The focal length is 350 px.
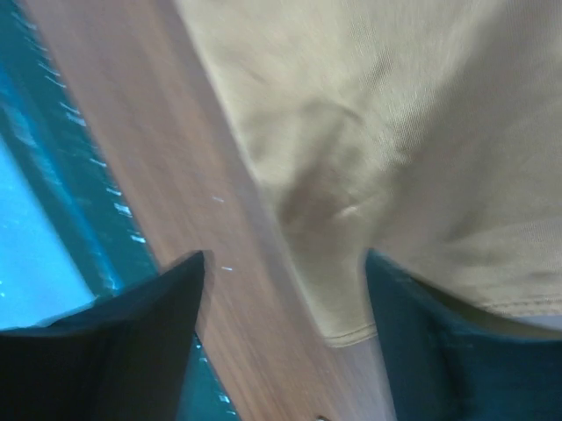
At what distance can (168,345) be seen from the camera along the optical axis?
0.341 feet

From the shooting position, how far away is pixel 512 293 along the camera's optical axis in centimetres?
14.3

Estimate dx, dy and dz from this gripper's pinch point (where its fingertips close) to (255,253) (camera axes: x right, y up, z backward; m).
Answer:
(-0.018, -0.004, -0.058)

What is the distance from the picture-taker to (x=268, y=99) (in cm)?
15.9

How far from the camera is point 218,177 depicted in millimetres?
197

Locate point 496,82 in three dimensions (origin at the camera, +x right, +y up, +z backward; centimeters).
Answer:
(7.1, 4.6, -11.6)

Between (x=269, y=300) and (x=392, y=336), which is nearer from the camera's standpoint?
(x=392, y=336)

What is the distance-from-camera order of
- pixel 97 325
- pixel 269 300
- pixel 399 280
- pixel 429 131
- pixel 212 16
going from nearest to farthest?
pixel 97 325, pixel 399 280, pixel 429 131, pixel 212 16, pixel 269 300

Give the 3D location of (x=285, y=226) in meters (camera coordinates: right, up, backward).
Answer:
(-0.001, -0.006, -0.185)

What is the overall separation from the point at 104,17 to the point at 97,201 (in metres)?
0.13

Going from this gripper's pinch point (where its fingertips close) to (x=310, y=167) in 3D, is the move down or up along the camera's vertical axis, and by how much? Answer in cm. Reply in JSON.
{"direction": "up", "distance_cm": 4.1}

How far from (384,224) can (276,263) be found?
71mm

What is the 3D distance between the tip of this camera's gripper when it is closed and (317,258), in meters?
0.04

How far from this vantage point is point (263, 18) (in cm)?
14.5

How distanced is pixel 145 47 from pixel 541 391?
0.691 ft

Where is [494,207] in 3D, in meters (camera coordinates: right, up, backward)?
(0.080, 0.003, -0.133)

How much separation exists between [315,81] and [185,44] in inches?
2.87

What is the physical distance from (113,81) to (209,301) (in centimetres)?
15.8

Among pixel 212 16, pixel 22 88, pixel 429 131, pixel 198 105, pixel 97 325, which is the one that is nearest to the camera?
pixel 97 325

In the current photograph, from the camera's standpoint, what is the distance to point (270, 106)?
0.524ft

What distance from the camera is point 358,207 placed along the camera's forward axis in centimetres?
16.1

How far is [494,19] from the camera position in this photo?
11.0cm

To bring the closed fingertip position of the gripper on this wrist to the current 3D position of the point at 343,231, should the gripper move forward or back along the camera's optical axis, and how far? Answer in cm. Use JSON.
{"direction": "forward", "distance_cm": 2.1}

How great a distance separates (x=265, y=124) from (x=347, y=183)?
0.157 ft

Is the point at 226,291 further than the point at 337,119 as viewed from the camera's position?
Yes

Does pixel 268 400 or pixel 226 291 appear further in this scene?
pixel 268 400

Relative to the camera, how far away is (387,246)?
0.16 meters
